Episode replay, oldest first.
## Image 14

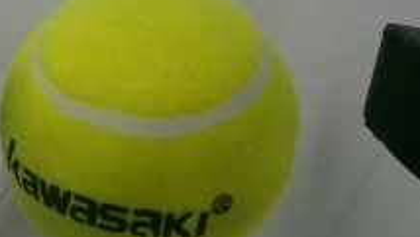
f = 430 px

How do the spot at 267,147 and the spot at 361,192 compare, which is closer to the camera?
The spot at 267,147.
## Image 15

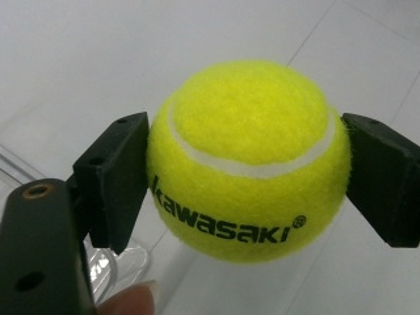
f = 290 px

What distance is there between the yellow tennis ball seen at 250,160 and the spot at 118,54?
About 18.2 cm.
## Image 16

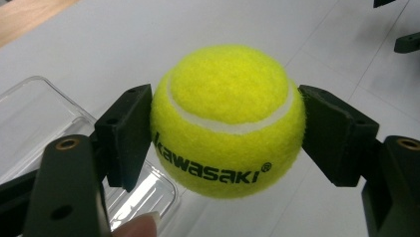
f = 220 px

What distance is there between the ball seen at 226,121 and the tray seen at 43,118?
About 25.2 cm.
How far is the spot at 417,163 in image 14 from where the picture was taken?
About 8.6 cm.
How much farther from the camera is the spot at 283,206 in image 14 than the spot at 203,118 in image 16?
5.7 cm.
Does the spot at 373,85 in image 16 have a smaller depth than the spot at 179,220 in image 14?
No.
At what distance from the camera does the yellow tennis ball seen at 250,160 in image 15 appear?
About 8.0 cm.
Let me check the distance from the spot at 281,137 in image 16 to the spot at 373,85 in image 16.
About 29.5 cm.
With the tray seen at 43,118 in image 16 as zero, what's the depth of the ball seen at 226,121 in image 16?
About -16.1 cm.
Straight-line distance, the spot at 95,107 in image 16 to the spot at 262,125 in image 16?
About 22.9 cm.
